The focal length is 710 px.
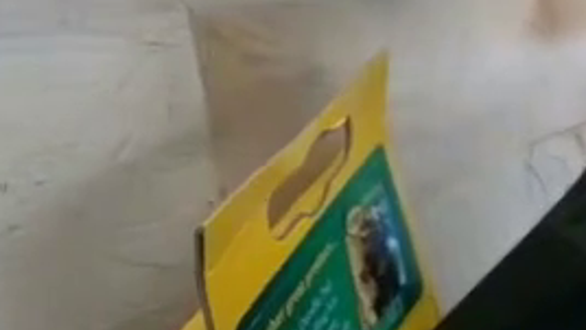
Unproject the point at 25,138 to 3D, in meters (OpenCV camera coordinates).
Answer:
(-0.036, -0.004, 0.092)

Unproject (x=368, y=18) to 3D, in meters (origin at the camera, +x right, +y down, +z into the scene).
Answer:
(0.015, -0.029, 0.152)

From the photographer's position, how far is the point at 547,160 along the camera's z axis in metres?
0.212

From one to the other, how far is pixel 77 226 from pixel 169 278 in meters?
0.018

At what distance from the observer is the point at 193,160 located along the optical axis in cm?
11.4

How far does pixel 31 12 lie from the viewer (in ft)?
0.310

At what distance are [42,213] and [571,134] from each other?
0.580 feet

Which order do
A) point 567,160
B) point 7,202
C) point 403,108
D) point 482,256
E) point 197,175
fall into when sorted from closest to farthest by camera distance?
point 7,202 < point 197,175 < point 403,108 < point 482,256 < point 567,160

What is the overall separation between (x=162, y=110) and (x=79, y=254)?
1.05 inches

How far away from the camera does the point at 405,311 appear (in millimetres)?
144

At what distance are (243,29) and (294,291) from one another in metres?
0.046

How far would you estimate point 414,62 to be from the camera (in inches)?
6.44

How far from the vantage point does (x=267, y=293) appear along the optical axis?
0.107 metres

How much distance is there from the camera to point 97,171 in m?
0.100

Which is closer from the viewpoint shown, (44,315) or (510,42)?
(44,315)

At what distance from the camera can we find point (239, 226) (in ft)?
0.341

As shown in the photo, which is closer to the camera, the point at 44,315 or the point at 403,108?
the point at 44,315

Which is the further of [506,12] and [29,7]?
[506,12]

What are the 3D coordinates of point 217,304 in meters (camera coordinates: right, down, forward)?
(-0.011, 0.020, 0.097)

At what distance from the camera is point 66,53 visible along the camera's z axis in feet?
0.321

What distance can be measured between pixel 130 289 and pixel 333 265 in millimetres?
38

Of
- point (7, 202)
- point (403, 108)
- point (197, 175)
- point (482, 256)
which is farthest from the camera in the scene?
point (482, 256)

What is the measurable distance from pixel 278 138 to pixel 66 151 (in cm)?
4.3
